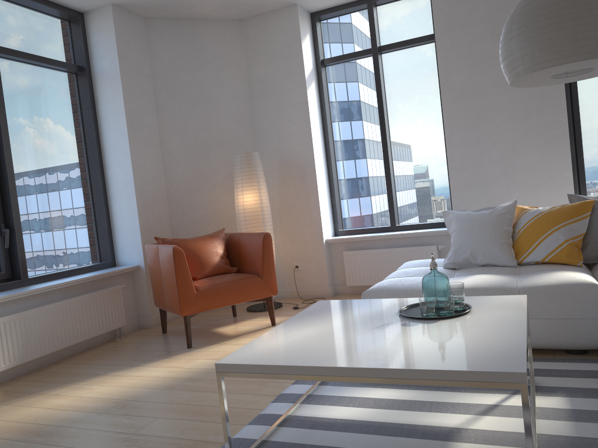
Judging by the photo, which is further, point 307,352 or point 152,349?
point 152,349

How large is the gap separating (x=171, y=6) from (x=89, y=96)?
3.80 ft

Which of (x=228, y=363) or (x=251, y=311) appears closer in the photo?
(x=228, y=363)

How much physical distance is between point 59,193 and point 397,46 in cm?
352

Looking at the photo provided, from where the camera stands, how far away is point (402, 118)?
534 cm

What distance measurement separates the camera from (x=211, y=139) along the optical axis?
5.35 m

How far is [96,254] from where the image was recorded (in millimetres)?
4901

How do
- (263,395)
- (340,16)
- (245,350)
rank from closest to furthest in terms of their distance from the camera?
1. (245,350)
2. (263,395)
3. (340,16)

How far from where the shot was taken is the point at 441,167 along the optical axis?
5.23 meters

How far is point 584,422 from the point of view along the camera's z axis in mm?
2072

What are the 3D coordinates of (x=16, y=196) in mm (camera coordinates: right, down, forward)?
(-2208, -212, 4049)

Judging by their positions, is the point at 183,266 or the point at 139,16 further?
the point at 139,16

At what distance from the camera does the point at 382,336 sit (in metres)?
2.08

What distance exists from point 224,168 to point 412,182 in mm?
1951

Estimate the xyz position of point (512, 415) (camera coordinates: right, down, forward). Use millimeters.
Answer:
(910, 815, 2208)

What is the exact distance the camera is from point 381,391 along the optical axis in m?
2.63

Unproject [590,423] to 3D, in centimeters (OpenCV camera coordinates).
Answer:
(116, 79, 206)

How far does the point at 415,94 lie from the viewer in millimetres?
5269

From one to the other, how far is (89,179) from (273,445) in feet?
11.7

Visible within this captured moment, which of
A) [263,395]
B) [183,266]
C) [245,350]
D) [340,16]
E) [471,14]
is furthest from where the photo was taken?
[340,16]

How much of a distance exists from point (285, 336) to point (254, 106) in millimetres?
3714

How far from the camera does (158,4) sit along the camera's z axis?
4.84m

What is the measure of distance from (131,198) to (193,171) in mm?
745
